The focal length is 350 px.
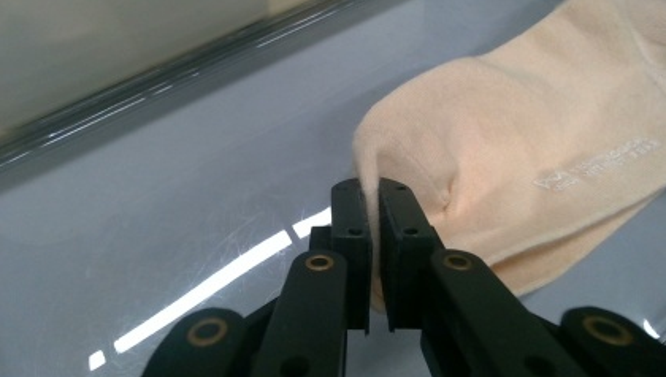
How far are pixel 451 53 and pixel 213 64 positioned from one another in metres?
0.11

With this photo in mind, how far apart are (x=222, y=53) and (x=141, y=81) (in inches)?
1.39

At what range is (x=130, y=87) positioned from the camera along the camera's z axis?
0.459 feet

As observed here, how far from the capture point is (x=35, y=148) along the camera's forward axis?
132 millimetres

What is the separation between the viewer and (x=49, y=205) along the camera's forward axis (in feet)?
0.41

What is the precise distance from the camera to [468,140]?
0.367 ft

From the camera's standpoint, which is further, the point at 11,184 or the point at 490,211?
the point at 11,184

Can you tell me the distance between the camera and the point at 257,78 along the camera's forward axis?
14.9cm

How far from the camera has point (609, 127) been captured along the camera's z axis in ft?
0.41

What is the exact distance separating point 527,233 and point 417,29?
109 mm

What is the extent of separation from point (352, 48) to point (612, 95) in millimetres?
106

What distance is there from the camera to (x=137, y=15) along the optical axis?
0.12 meters

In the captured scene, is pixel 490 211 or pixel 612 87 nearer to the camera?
pixel 490 211

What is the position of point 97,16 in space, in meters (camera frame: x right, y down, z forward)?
(-0.077, -0.056, 0.112)

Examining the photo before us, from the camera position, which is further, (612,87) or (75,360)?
(612,87)

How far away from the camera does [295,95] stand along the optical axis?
0.15 metres

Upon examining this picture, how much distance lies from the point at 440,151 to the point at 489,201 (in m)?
0.02

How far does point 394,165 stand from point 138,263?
0.09 m

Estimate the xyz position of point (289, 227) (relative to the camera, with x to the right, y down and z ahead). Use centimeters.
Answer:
(-1.6, 1.4, 12.7)

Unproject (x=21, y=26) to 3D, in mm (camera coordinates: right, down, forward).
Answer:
(-93, -49, 102)

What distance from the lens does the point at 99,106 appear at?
13.7 centimetres
